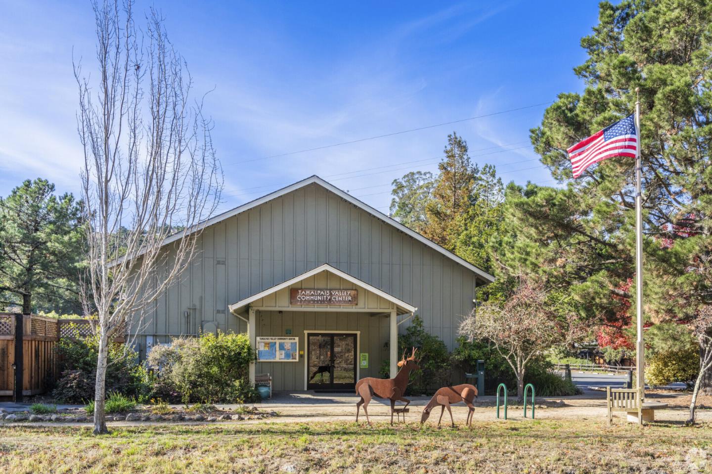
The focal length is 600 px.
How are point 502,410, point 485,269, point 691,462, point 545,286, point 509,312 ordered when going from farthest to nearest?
1. point 485,269
2. point 545,286
3. point 509,312
4. point 502,410
5. point 691,462

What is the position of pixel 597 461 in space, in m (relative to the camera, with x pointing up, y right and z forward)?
(-3.56, 3.82, 9.58)

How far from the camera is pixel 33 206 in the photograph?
3036 cm

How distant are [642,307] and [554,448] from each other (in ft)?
17.9

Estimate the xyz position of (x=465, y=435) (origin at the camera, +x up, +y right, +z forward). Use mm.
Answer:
(-3698, 2028, 11250)

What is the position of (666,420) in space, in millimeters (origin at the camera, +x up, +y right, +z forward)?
(-4308, 7298, 14203)

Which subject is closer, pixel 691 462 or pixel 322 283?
pixel 691 462

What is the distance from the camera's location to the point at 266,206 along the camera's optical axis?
21.4 m

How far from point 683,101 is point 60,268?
28168 millimetres

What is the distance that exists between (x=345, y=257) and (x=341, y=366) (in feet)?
12.6

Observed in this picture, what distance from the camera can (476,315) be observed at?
764 inches

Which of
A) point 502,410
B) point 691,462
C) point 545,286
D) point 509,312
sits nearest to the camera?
point 691,462

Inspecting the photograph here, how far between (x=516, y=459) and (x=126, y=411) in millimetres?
9120

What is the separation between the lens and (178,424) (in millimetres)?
12625

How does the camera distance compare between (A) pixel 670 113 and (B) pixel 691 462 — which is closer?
(B) pixel 691 462

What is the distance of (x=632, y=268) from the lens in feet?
67.5

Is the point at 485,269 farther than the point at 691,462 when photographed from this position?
Yes

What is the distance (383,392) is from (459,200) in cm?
3536

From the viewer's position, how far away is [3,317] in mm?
16938

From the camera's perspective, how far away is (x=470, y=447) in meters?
10.2

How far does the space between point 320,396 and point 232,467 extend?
1013 centimetres

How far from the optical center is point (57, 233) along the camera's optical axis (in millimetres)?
30516

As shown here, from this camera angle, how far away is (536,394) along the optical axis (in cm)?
2038
